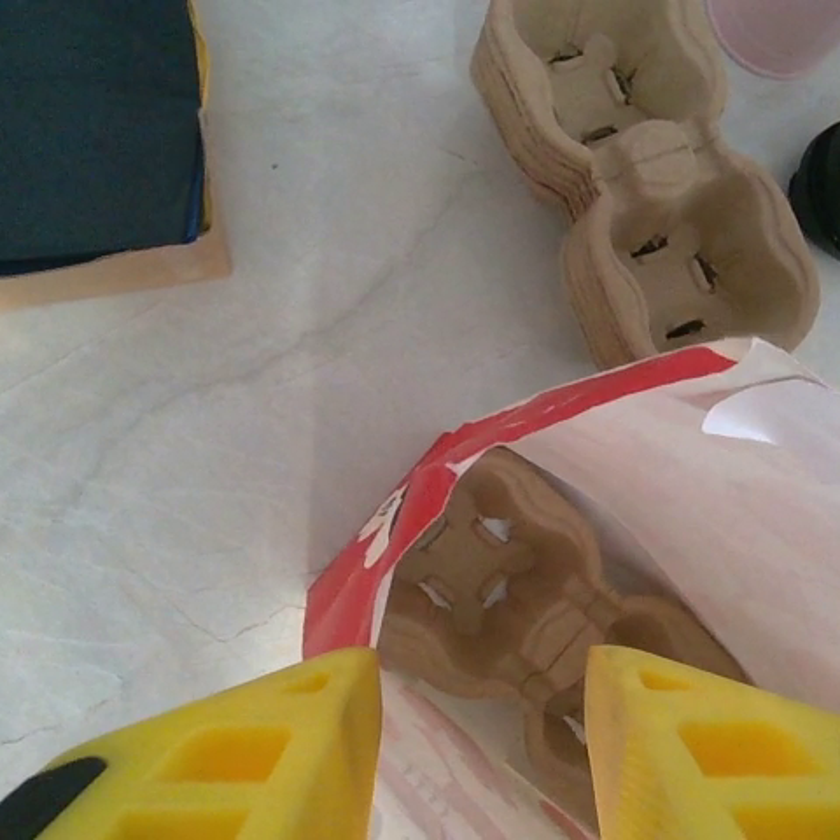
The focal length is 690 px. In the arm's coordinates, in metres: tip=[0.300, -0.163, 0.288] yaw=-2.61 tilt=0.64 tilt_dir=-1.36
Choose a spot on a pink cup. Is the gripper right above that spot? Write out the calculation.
Pink cup: at (779, 39)
Spot straight below the gripper: (359, 564)
Error right in the picture ~ 0.237 m
Error up in the picture ~ 0.302 m
Picture right, in the arm's axes = (cos(yaw), sin(yaw)) = (cos(-2.61), sin(-2.61)) = (-0.862, -0.507)
Picture up, in the arm's axes = (-sin(yaw), cos(yaw)) = (0.507, -0.862)
Move = error right * picture right + error up * picture up = 0.237 * (-0.862, -0.507) + 0.302 * (0.507, -0.862) = (-0.051, -0.380) m
New position = tip + move = (0.300, -0.163) + (-0.051, -0.380) = (0.249, -0.543) m
Distance to move = sqrt((-0.051)**2 + (-0.380)**2) = 0.383 m
Lined up (within 0.02 m)? 0.383 >= 0.02, so no
